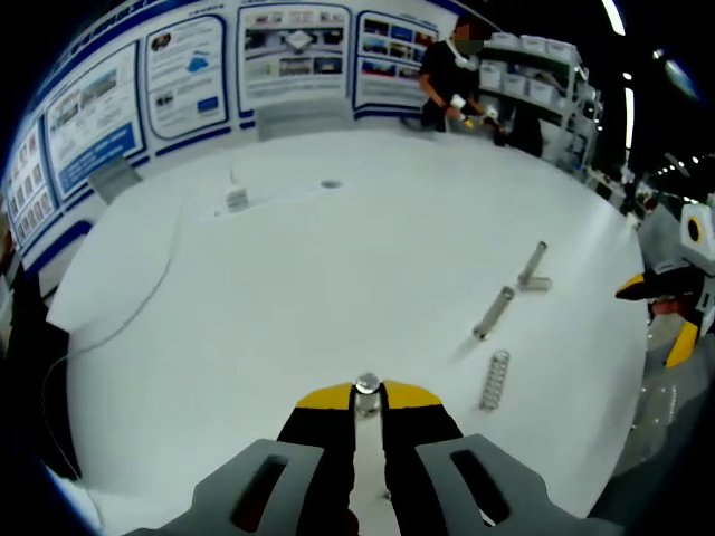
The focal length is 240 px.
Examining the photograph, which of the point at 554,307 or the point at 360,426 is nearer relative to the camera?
the point at 360,426

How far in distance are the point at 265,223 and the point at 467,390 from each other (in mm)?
314

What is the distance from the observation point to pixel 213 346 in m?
0.17

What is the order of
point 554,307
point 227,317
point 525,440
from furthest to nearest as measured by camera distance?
point 554,307 > point 227,317 > point 525,440

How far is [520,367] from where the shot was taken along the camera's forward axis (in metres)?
0.17

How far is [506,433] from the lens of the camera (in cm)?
12.5

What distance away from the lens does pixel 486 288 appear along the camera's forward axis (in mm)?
239

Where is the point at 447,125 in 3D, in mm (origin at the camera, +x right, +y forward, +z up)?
(515, 1150, 882)

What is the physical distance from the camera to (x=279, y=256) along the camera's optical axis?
0.26m

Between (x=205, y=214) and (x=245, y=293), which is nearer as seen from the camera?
(x=245, y=293)

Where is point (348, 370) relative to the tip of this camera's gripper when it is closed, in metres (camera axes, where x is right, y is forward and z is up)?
(-0.014, 0.054, -0.015)

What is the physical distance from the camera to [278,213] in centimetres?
33.3

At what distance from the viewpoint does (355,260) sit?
0.861 ft

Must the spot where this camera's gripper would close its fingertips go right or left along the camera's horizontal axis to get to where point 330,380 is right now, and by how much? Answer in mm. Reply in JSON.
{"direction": "left", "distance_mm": 27}

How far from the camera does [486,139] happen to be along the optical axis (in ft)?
4.12

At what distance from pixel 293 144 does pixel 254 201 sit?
449mm

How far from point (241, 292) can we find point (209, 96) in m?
1.99

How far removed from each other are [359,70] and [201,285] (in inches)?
90.22

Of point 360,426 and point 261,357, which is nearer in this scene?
point 360,426

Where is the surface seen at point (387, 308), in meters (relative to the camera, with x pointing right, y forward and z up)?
(0.024, 0.215, -0.033)

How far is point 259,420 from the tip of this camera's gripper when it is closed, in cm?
9.1

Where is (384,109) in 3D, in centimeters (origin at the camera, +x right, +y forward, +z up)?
(23.7, 196.6, 164.0)

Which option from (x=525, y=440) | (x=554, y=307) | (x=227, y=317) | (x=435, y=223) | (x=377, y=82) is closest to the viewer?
(x=525, y=440)

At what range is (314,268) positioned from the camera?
250 mm

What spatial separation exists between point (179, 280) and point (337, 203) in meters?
0.26

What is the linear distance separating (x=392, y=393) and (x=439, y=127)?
4.904ft

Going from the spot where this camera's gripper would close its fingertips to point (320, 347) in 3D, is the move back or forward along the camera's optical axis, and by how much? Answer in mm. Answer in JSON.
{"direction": "forward", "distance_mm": 67}
